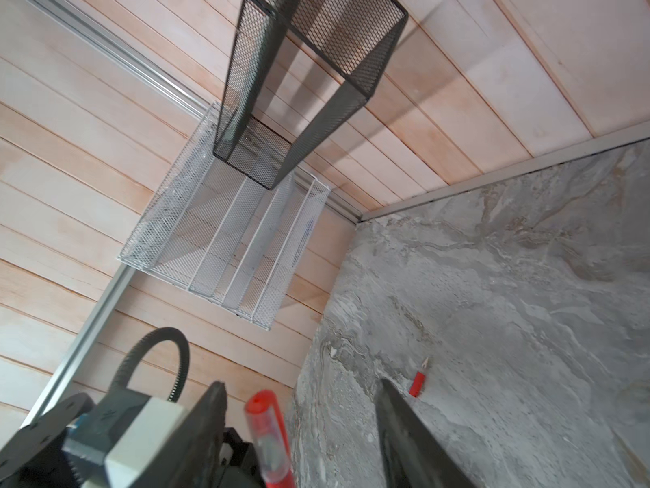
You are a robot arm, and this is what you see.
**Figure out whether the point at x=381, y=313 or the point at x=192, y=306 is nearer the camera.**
the point at x=381, y=313

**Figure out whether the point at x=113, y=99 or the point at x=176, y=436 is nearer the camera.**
the point at x=176, y=436

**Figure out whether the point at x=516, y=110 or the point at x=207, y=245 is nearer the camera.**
the point at x=516, y=110

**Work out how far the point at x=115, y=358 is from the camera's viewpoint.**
53.4 cm

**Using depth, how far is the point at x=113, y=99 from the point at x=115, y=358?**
52.2 cm

